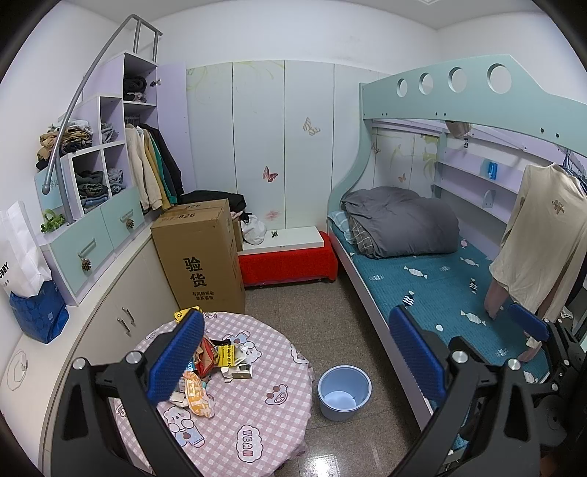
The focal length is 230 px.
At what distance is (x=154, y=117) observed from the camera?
1292mm

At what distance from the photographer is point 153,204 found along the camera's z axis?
1203mm

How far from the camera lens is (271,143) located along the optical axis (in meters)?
1.648

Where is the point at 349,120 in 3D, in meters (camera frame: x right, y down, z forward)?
(0.443, -1.026, 1.620)

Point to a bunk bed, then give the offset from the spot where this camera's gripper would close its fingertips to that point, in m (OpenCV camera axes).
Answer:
(440,279), offset (0.931, 0.183, 1.095)

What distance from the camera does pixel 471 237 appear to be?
5.159ft

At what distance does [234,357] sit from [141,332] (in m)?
0.786

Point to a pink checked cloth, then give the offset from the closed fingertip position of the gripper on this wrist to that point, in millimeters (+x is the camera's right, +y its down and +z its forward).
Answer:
(253, 415), offset (-98, 358, 278)

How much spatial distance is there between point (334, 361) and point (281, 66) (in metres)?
2.138

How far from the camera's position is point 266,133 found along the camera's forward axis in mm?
1606

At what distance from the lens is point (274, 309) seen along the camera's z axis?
5.519 ft

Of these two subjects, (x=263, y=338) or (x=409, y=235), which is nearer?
(x=263, y=338)

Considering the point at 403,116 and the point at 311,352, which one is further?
the point at 311,352

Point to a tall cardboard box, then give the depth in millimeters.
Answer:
(200, 257), 1242 millimeters

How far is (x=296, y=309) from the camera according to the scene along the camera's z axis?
1674mm

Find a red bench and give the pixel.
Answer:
(290, 262)

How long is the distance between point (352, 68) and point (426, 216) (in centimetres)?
132.7

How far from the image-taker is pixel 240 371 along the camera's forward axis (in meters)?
0.487

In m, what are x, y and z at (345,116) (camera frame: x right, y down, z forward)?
(0.404, -1.055, 1.599)

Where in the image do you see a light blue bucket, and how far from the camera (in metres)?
[344, 391], 1.019 metres

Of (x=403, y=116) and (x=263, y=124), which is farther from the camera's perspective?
(x=263, y=124)

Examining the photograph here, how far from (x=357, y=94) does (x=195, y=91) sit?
1311 millimetres
